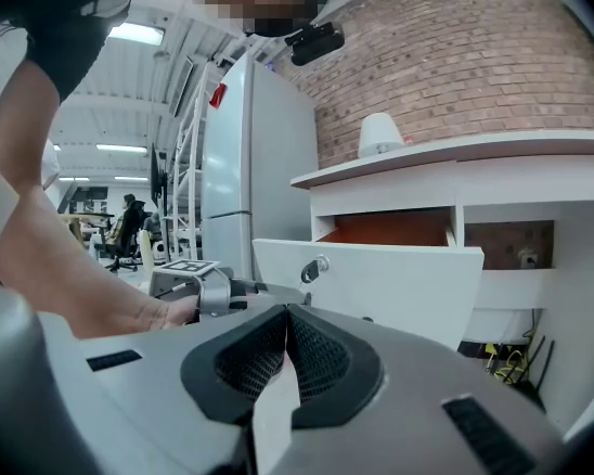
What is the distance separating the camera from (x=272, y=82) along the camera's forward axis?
63.9 cm

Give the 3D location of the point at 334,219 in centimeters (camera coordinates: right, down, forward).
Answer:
(10.6, -5.0, 45.8)

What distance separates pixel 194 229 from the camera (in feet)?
3.03

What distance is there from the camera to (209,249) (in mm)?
808

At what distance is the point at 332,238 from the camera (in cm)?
44.2

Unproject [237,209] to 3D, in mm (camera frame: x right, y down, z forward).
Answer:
(-215, -100, 568)

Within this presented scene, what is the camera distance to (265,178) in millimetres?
640

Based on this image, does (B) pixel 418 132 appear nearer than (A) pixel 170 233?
Yes

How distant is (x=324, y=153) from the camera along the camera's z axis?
3.208 feet

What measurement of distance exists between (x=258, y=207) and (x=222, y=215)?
178mm

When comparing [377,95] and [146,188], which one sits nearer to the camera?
[377,95]

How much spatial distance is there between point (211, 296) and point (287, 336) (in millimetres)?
77

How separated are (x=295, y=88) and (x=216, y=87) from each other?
0.77m

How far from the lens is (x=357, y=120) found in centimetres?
80.1

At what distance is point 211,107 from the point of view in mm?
758

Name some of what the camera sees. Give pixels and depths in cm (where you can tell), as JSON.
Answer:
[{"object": "fridge", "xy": [254, 155], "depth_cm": 59.2}, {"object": "key", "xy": [314, 270]}, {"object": "drawer", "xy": [372, 279]}]

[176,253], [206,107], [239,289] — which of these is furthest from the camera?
[176,253]

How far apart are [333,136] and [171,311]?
1.12 meters
